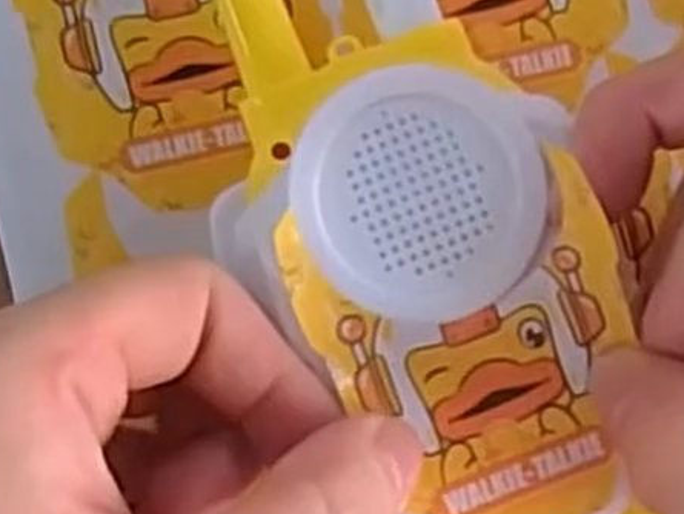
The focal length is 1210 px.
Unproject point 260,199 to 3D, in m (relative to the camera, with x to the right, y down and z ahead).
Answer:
(-0.014, -0.010, 0.216)

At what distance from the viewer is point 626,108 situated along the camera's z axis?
199mm

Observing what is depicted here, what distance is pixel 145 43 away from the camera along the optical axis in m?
0.236

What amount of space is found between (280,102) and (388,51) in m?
0.022

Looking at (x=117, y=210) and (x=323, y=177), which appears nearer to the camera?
(x=323, y=177)

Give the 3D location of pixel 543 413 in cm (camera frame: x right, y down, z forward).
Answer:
(3.5, 2.7, 21.3)

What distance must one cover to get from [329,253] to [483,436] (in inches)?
1.63

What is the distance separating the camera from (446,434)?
21.0 centimetres

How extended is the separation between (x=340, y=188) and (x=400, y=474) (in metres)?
0.049

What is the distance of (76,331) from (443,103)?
0.246 ft

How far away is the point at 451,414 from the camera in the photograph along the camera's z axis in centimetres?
21.0

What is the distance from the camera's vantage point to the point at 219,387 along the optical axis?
20.0 centimetres

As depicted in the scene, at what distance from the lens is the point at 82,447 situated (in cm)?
17.5

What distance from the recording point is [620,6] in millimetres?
244

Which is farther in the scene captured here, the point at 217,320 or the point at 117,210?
the point at 117,210

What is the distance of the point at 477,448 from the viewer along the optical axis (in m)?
0.211

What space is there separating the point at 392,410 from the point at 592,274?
0.134 feet

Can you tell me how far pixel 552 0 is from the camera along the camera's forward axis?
0.243 metres

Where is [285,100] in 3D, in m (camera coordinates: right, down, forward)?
(-0.010, -0.029, 0.221)
